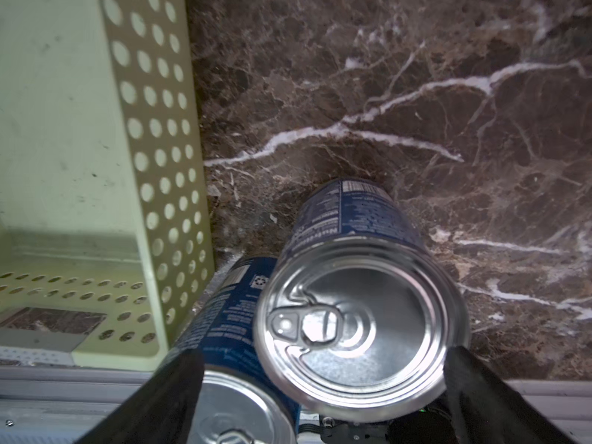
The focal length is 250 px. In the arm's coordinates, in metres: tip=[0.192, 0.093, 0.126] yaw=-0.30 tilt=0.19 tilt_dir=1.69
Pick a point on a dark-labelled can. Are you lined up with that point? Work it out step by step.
Dark-labelled can: at (361, 316)
Spot straight below the gripper: (322, 355)
Gap right in the image ≈ 0.015 m
Gap up in the image ≈ 0.016 m
Image right, in the arm's axes = (cos(yaw), sin(yaw)) = (cos(-0.30), sin(-0.30)) = (0.955, -0.296)
Image up, in the arm's axes = (-sin(yaw), cos(yaw)) = (0.296, 0.955)
Move = gap right · image right + gap up · image up = 0.015 · (0.955, -0.296) + 0.016 · (0.296, 0.955) = (0.019, 0.011) m
Goal = tip + move = (0.192, 0.093) + (0.019, 0.011) = (0.211, 0.104) m
Distance to move = √(0.019² + 0.011²) = 0.022 m
Lined up (within 0.02 m)? 0.022 ≥ 0.02, so no
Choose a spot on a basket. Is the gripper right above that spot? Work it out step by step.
Basket: at (89, 252)
Spot straight below the gripper: (322, 355)
Gap right in the image ≈ -0.225 m
Gap up in the image ≈ -0.018 m, after correcting for the viewing angle (in raw pixels, the point is above the landing spot)
Image right, in the arm's axes = (cos(yaw), sin(yaw)) = (cos(-0.30), sin(-0.30)) = (0.955, -0.296)
Image up, in the arm's axes = (-sin(yaw), cos(yaw)) = (0.296, 0.955)
Move = gap right · image right + gap up · image up = -0.225 · (0.955, -0.296) + (-0.018) · (0.296, 0.955) = (-0.220, 0.049) m
Goal = tip + move = (0.192, 0.093) + (-0.220, 0.049) = (-0.028, 0.142) m
Distance to move = √((-0.220)² + 0.049²) = 0.225 m
Lined up (within 0.02 m)? 0.225 ≥ 0.02, so no
